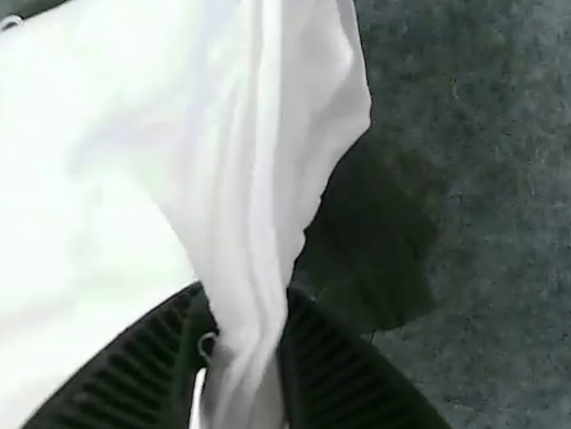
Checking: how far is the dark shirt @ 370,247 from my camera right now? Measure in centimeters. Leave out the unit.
21.2
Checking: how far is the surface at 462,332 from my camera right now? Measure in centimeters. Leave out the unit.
21.3
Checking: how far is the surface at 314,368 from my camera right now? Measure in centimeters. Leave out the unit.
10.5
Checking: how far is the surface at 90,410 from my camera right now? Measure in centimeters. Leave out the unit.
9.0
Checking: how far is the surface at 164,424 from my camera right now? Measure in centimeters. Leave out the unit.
9.1
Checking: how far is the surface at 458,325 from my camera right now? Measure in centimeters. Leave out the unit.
21.3
